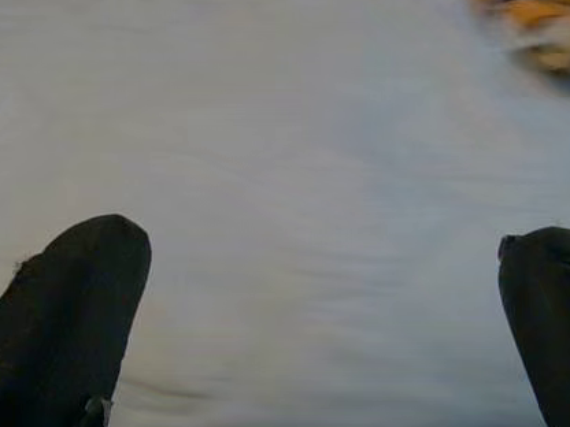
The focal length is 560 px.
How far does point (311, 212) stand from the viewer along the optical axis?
0.300 metres

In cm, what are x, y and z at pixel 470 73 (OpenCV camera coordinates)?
(13.1, -9.9, 39.2)

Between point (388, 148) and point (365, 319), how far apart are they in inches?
4.61

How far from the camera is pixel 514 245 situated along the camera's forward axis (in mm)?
98

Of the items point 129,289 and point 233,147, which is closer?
point 129,289

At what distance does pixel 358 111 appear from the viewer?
0.365 m

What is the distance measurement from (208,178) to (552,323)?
0.838 ft

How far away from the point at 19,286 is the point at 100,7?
1.619 feet

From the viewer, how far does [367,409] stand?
25.7 centimetres

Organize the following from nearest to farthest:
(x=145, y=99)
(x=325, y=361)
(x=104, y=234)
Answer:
(x=104, y=234)
(x=325, y=361)
(x=145, y=99)

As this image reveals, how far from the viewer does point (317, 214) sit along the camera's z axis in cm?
29.9

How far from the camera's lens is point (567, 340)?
0.259 feet

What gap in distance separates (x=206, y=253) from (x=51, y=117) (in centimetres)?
17.3

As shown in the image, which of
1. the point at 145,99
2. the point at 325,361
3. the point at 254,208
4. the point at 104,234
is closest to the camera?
the point at 104,234

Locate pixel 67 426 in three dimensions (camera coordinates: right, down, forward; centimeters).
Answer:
(-2.6, 2.5, 6.6)

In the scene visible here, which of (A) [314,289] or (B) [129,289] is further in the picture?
(A) [314,289]

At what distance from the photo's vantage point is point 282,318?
0.265 m

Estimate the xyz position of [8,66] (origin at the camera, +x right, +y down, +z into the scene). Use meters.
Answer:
(-0.216, -0.115, 0.431)

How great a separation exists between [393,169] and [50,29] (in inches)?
13.22

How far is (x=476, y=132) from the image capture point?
1.132 feet

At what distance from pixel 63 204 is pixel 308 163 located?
14.2 centimetres

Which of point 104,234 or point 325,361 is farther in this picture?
point 325,361

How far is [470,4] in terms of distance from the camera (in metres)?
0.470
